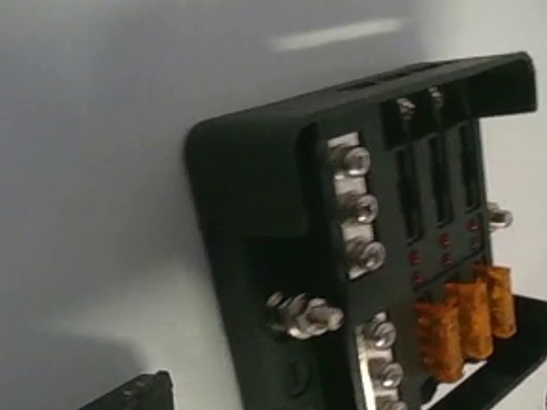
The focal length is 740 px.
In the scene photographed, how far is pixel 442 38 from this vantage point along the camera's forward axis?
21.2 cm

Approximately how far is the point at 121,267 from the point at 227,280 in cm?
2.3

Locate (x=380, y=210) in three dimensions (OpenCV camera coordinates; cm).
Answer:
(2.3, 0.1, 15.8)

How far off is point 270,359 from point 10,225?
0.190 feet

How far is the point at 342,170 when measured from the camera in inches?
5.88

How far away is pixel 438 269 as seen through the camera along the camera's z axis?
175mm

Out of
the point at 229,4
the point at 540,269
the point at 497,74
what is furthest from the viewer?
the point at 540,269

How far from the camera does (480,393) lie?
7.31 inches

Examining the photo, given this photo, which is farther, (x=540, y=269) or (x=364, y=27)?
(x=540, y=269)

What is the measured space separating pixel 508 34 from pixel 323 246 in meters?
0.12

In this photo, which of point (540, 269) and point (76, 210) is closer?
point (76, 210)

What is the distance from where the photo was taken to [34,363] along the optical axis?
13.6 centimetres

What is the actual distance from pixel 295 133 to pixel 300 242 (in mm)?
27

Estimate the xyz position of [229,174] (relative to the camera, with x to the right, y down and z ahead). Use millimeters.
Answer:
(-8, -5, 146)

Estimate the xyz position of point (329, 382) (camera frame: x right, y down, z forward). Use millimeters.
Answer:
(13, 40, 163)

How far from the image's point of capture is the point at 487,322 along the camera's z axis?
0.578 ft

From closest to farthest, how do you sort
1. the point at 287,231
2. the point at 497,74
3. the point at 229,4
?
the point at 287,231 → the point at 229,4 → the point at 497,74

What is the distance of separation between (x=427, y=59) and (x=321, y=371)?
0.311 feet

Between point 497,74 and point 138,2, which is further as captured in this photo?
point 497,74

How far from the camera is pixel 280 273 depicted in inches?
6.07

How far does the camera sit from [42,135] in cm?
13.6

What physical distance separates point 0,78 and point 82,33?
0.02 meters

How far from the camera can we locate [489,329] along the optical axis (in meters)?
0.18
